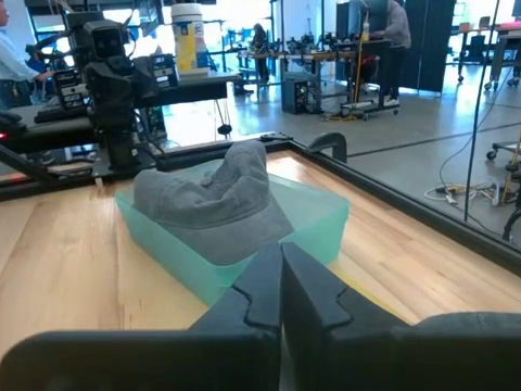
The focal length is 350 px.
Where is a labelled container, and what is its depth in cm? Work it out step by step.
Location: (187, 59)
Endpoints: (176, 41), (203, 38)
Size in the image = sqrt((203 - 176)**2 + (41 - 38)**2) = 27 px
Physical size ~ 9.3 cm
Distance = focal length * physical size / size in the image = 350 * 9.3 / 27 = 120.6 cm
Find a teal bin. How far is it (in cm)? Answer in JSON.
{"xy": [183, 265], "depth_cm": 36.3}
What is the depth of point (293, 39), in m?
4.750
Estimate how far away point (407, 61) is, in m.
4.715
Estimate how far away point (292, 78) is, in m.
4.682
